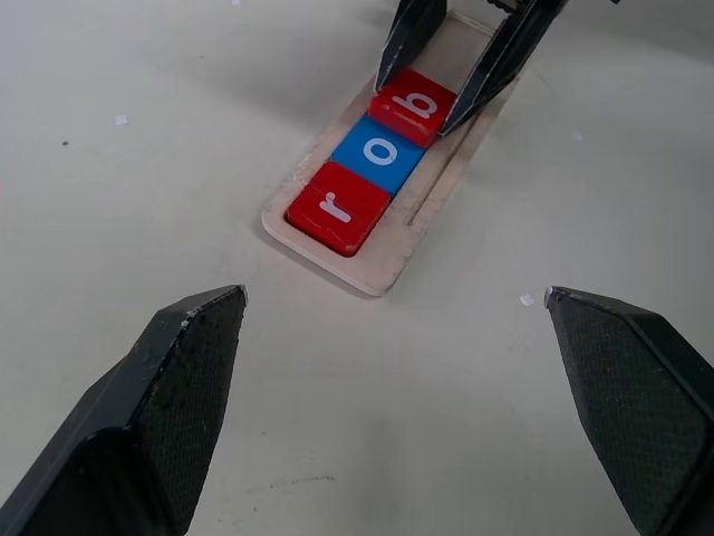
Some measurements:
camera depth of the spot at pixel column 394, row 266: 6.8 in
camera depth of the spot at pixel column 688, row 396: 2.4 in
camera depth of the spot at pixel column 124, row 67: 7.8 in
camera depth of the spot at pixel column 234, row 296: 3.8 in
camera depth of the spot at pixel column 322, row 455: 5.7 in
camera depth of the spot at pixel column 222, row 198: 7.0 in
